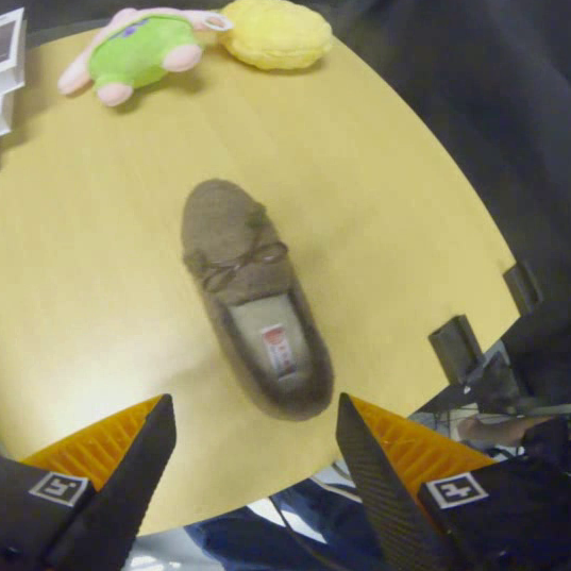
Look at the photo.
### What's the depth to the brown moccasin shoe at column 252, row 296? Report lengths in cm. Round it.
25cm

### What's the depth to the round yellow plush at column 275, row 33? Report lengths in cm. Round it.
36cm

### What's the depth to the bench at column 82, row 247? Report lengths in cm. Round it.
30cm

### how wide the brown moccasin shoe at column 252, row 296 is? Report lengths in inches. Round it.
3in

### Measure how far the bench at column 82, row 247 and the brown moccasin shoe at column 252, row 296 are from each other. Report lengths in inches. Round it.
7in

